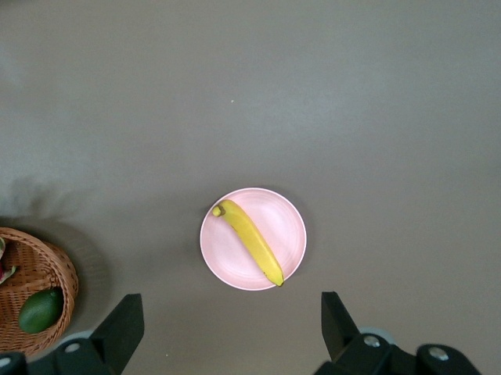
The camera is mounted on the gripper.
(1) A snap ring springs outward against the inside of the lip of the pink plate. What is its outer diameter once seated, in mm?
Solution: Roughly 180 mm
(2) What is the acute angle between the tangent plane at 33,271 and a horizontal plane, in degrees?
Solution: Roughly 3°
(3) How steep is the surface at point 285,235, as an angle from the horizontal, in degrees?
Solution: Roughly 10°
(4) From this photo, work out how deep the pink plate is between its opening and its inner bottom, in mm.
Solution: Roughly 15 mm
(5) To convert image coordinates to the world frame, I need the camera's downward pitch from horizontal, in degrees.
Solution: Roughly 83°
